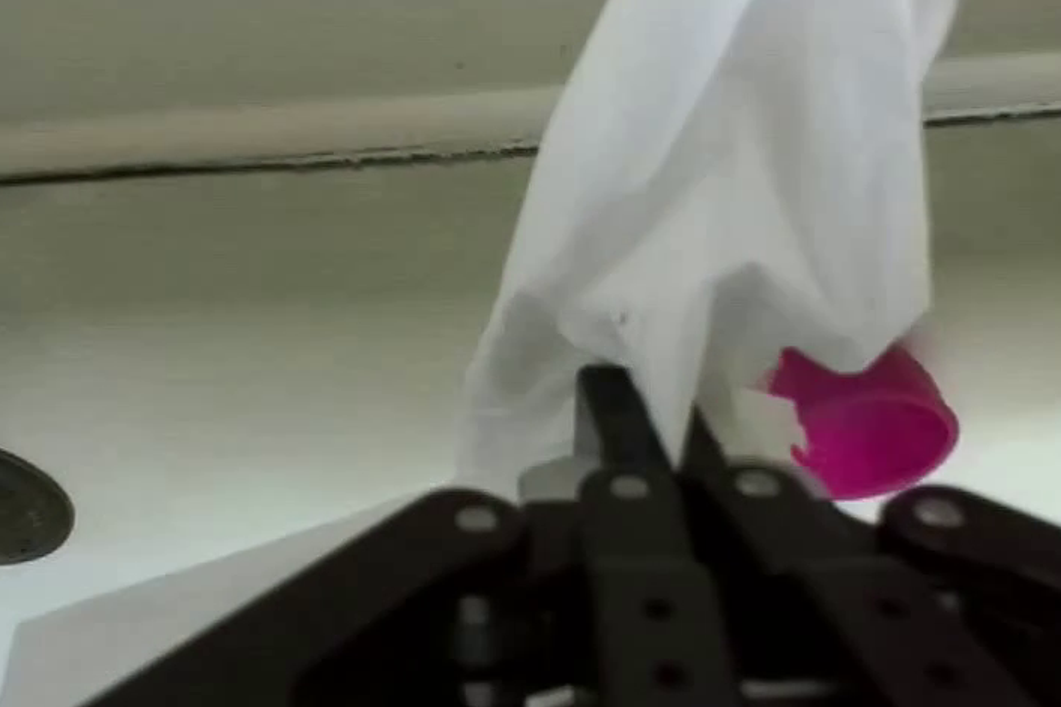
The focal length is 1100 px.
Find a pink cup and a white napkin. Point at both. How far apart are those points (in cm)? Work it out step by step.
Pink cup: at (881, 423), depth ≈ 33.8 cm
White napkin: at (720, 223), depth ≈ 15.1 cm
Gap across the image ≈ 10.9 cm
Depth gap = 33.8 - 15.1 = 18.7 cm
Straight-line distance = √(gap across the image² + depth gap²) = √(10.9² + 18.7²) = 21.6 cm
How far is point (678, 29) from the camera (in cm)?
14.4
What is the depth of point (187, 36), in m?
0.28
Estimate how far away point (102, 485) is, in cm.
42.8
